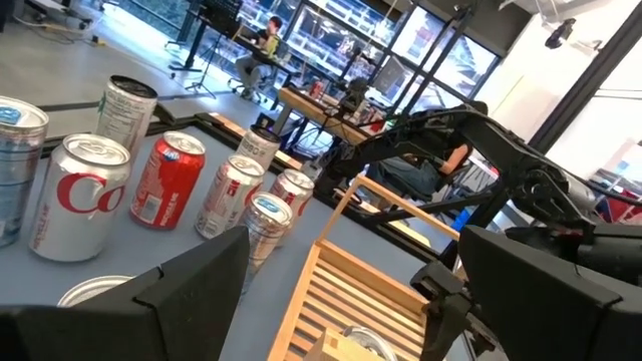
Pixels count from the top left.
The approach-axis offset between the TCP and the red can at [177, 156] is 27.5 cm.
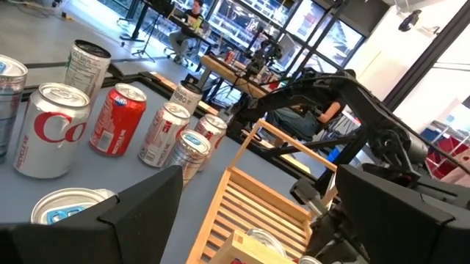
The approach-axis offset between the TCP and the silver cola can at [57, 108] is 18.0 cm.
